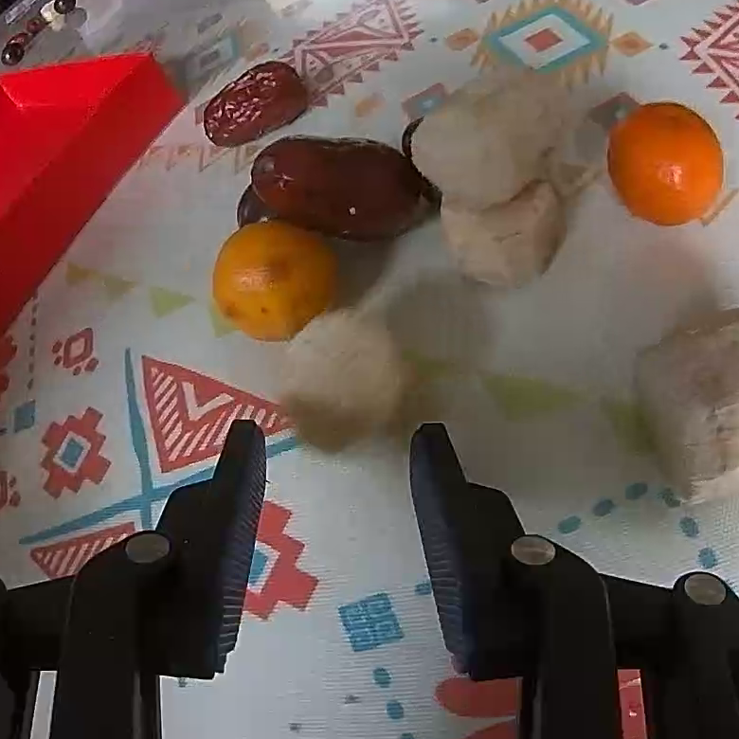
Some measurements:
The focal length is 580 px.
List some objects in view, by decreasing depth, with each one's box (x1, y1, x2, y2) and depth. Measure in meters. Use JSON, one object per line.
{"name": "dried red date", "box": [204, 62, 308, 147], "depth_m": 0.214}
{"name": "dried red date", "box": [251, 136, 430, 241], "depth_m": 0.145}
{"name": "small orange fruit", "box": [212, 221, 336, 341], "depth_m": 0.141}
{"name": "beige root chunk", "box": [441, 180, 566, 286], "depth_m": 0.134}
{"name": "beige root chunk", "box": [410, 71, 566, 209], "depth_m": 0.124}
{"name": "small orange fruit", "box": [607, 102, 724, 225], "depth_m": 0.120}
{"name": "beige root chunk", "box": [279, 310, 407, 450], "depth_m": 0.120}

